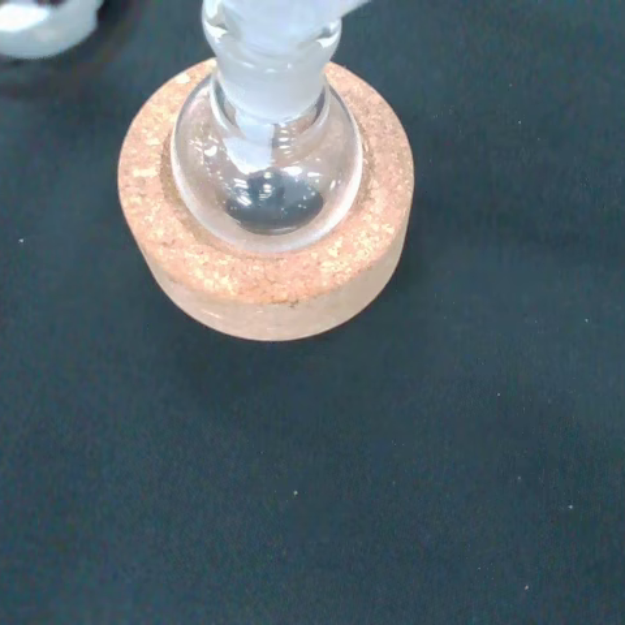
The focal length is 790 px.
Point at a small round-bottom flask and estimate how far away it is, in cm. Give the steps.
Position in the image: (264, 139)
Opposite edges: (180, 113), (360, 149)
Span in the image = sqrt((360 - 180)^2 + (149 - 113)^2) = 184 px
Actual span: about 4.2 cm
Depth = focal length * actual span / span in the image = 790 * 4.2 / 184 = 18.0 cm
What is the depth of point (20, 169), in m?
0.237
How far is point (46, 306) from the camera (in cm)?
22.1
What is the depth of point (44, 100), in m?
0.246
